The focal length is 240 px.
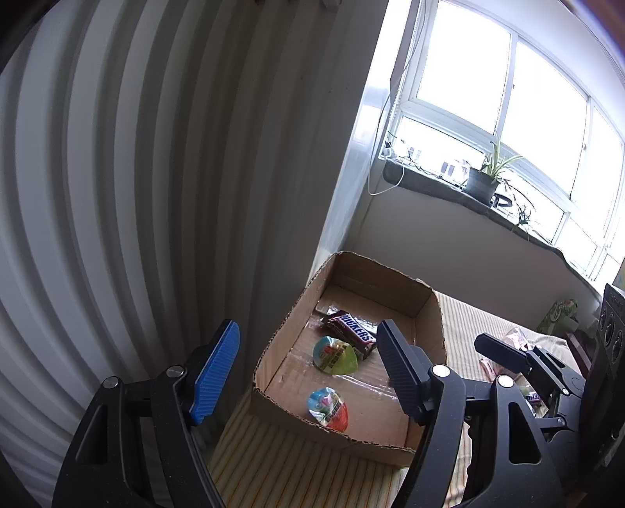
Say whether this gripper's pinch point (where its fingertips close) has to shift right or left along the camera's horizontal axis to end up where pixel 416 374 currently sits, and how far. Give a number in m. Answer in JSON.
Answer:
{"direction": "right", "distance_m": 0.040}

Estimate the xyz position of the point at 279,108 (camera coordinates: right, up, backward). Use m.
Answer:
(-0.026, 0.139, -0.187)

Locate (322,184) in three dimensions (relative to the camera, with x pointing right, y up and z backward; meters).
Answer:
(0.012, 0.067, -0.205)

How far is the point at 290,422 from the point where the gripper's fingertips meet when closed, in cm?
9.0

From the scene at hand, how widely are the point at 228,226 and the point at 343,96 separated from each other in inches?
7.21

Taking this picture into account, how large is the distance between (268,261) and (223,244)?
2.50 inches

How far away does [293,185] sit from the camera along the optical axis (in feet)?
0.707

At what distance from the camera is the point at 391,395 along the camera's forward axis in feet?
0.745

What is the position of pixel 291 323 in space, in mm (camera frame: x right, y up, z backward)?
(-17, -62, -230)

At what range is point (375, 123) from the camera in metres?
0.417

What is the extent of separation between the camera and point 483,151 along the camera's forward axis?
1.146 meters

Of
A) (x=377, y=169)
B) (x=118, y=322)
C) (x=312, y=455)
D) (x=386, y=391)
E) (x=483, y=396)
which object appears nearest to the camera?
(x=483, y=396)

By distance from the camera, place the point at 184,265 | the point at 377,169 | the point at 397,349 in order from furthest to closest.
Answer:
1. the point at 377,169
2. the point at 184,265
3. the point at 397,349

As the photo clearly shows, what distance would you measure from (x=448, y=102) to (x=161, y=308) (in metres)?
1.747

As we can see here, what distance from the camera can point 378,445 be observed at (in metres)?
0.129

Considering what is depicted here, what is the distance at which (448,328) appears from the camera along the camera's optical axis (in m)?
0.360

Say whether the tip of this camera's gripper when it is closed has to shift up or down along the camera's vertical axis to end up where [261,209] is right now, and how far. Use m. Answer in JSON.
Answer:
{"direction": "up", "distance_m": 0.087}

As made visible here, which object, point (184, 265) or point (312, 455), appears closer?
point (312, 455)

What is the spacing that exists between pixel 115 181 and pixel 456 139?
66.80 inches

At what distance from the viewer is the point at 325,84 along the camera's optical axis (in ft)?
0.537

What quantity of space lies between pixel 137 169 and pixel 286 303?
8.42 inches

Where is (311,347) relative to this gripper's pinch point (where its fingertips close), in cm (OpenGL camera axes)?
(0.4, -6.6, -13.4)

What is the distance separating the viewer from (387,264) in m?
0.893

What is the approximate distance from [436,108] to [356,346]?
5.131 feet

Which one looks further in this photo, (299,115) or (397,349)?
(299,115)

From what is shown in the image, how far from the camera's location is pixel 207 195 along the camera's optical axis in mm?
245

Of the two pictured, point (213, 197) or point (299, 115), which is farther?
point (213, 197)
